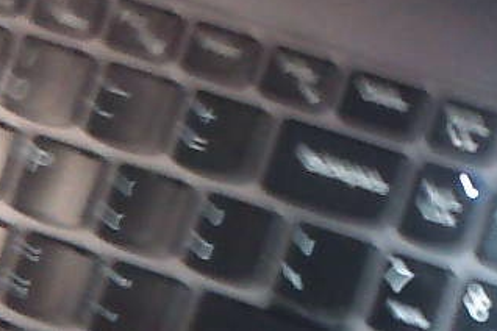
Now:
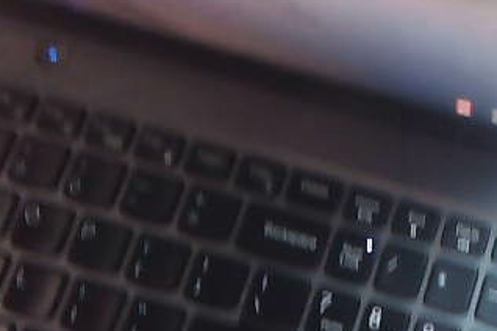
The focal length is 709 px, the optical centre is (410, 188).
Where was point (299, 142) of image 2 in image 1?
[357, 23]
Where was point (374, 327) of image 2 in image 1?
[476, 317]
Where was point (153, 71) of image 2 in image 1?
out of view
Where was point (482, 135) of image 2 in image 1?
out of view
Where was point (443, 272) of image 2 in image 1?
out of view
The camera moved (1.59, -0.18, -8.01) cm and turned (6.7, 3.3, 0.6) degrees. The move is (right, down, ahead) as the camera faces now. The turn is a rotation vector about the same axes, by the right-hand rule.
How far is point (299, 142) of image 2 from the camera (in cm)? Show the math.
Same point in image 1: (357, 23)
Lens distortion: small
With the camera's turn undone = (357, 23) rotated by (-6.7, -3.3, -0.6) degrees = (316, 109)
Disparity in y = 109 - 142 = -33 px
Pixels from centre = 109 - 188 = -79 px
Depth = (focal length * move down - pixels from centre * move ahead) / disparity = (709 * (-0.18) - (-79) * (-8.01)) / (-33) = (-127.62 - 632.79) / (-33) = -760.41 / (-33) = 23.0 cm
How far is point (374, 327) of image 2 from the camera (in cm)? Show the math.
Same point in image 1: (476, 317)
Lens distortion: small
With the camera's turn undone = (476, 317) rotated by (-6.7, -3.3, -0.6) degrees = (438, 404)
Disparity in y = 404 - 327 = 77 px
Pixels from centre = 404 - 188 = 216 px
Depth = (focal length * move down - pixels from centre * move ahead) / disparity = (709 * (-0.18) - 216 * (-8.01)) / 77 = (-127.62 - (-1730.16)) / 77 = 1602.54 / 77 = 20.8 cm
